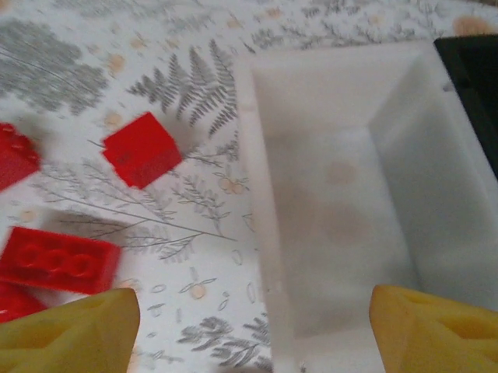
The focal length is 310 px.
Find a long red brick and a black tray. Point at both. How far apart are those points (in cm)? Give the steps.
Long red brick: pixel (58, 260), depth ~ 18.1 cm
Black tray: pixel (471, 70), depth ~ 18.8 cm
Difference in the image plane ~ 27.9 cm
Depth difference = 18.8 - 18.1 = 0.7 cm
Distance = sqrt(difference in the image plane**2 + depth difference**2) = sqrt(27.9**2 + 0.7**2) = 27.9 cm
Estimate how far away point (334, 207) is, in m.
0.220
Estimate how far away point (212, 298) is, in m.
0.197
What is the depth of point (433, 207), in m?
0.184
